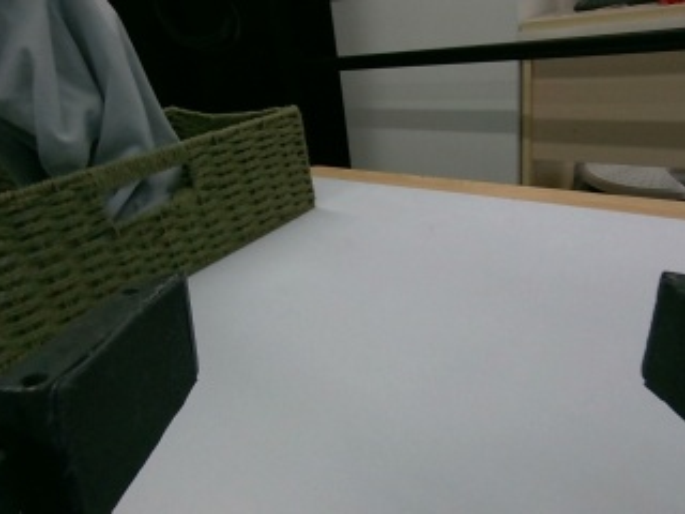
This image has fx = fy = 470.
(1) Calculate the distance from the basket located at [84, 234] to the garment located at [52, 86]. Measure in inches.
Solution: 4.4 in.
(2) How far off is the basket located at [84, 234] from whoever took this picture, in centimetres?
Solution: 37.7 cm.
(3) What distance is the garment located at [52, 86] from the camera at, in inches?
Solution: 14.1 in.
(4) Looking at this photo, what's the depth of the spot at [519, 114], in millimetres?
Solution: 1480 mm.
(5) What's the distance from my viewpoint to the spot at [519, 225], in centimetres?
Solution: 42.9 cm.
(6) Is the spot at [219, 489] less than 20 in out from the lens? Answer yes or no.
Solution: Yes.
